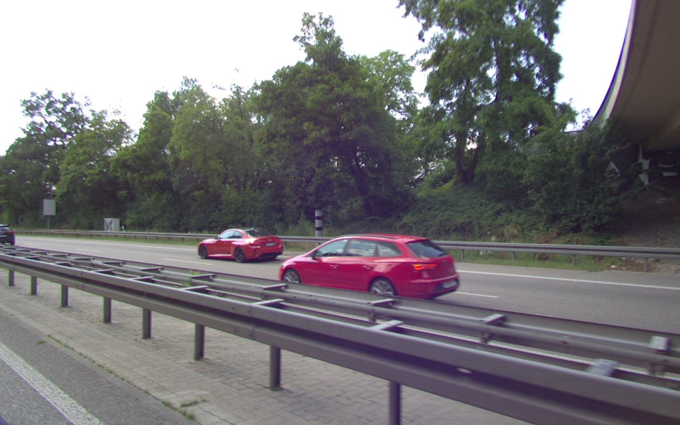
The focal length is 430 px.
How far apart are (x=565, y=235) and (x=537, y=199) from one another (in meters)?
1.90

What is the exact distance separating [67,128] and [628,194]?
200ft

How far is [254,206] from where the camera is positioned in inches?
1219

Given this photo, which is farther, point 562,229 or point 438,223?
point 438,223

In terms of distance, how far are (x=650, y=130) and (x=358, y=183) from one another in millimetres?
13702

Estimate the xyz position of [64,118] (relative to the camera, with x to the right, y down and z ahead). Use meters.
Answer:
(-38.07, -12.58, 59.37)

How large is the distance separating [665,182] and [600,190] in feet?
16.6

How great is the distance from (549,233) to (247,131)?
2000 centimetres

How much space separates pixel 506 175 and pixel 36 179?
62235mm

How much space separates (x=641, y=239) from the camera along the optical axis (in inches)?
665

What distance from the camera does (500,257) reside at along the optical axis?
711 cm

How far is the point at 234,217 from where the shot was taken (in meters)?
32.1

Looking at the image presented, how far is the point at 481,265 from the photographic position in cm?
719

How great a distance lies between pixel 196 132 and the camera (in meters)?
28.4

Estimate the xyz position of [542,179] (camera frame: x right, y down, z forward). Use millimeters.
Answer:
(8659, -1384, 18395)

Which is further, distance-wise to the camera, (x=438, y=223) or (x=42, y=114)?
(x=42, y=114)

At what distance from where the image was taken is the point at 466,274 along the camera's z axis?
7281 mm

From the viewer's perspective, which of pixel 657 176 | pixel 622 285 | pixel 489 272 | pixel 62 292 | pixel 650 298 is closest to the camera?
pixel 489 272

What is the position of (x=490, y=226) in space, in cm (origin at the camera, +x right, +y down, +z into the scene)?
(700, 61, 2010)

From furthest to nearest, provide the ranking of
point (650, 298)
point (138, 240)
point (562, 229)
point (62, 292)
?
point (138, 240) > point (562, 229) > point (62, 292) > point (650, 298)

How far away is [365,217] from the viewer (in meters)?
27.9

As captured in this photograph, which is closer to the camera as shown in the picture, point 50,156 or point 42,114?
point 50,156

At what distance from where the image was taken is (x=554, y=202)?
1856 centimetres
